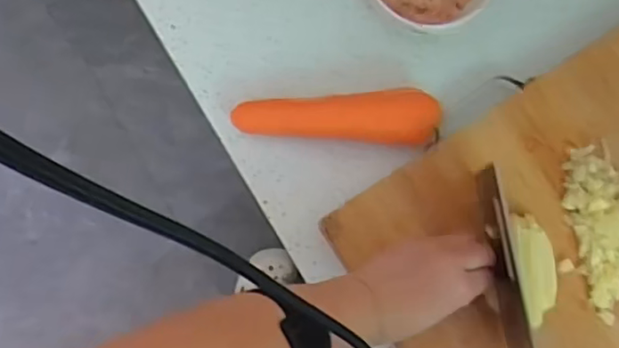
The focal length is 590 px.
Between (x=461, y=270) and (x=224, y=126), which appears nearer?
(x=461, y=270)

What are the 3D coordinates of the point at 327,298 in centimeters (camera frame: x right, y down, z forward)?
(1.3, 8.9, 42.2)

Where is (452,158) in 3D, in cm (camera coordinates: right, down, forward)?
(12.4, -1.3, 51.6)

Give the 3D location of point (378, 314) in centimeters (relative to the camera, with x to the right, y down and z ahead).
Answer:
(5.2, 10.5, 44.3)

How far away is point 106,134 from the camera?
1294mm

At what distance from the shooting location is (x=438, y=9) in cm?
53.1

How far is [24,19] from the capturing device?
1309 mm

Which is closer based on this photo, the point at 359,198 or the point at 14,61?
the point at 359,198

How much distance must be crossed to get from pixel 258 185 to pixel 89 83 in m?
0.887

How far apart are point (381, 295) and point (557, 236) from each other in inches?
7.26

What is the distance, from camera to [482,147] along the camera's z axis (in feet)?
1.709

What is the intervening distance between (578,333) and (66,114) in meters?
1.158

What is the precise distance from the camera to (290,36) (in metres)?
0.556

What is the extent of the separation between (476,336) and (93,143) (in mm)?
1042

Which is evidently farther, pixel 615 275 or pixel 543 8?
pixel 543 8

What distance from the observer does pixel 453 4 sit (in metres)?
0.532

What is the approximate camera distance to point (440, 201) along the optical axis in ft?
1.667

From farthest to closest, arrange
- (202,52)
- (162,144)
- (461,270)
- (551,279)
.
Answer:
(162,144) → (202,52) → (551,279) → (461,270)

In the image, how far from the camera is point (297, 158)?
0.538 m

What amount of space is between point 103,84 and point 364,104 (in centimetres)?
91.9

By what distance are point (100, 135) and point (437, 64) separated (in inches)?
37.20

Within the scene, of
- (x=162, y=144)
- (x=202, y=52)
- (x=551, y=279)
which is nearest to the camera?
(x=551, y=279)

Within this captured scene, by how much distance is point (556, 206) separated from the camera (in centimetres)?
51.9
